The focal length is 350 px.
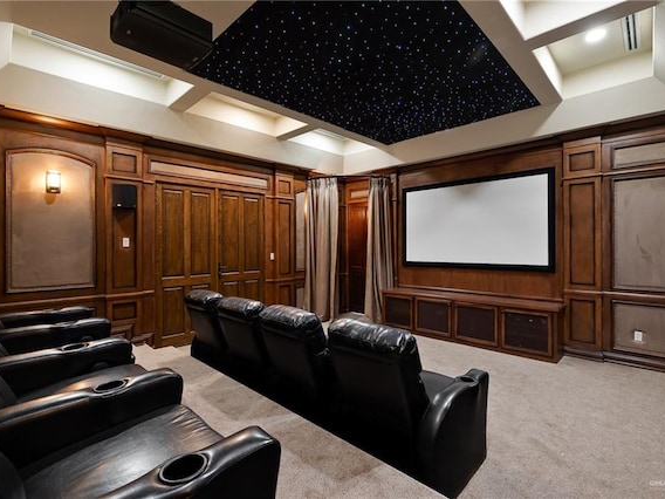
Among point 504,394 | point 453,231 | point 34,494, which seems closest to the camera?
point 34,494

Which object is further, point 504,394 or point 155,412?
point 504,394

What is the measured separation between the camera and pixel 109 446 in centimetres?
141

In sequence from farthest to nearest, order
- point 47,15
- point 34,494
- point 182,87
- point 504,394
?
point 182,87
point 504,394
point 47,15
point 34,494

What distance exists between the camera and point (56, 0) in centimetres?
214

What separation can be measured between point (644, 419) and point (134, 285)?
16.3 ft

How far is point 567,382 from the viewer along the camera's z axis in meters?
3.20

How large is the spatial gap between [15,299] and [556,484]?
4613mm

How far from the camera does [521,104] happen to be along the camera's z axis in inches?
155

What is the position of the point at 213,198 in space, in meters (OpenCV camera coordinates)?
(-1.63, -0.70, 4.80)

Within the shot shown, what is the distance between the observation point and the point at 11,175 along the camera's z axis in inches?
133

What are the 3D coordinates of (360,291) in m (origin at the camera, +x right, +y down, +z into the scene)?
(0.52, 0.77, 6.45)

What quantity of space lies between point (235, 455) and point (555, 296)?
4.31 metres

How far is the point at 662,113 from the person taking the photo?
333 centimetres

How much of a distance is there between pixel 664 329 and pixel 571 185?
174 cm

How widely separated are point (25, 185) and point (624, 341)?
20.8 feet

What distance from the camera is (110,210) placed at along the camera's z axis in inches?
154

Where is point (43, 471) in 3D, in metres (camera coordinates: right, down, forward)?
(-1.04, 0.80, 1.28)

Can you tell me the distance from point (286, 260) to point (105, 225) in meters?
2.51

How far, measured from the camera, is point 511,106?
3.95 m

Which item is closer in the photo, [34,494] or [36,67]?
[34,494]

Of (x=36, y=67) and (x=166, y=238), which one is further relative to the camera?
(x=166, y=238)

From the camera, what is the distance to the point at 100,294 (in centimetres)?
390
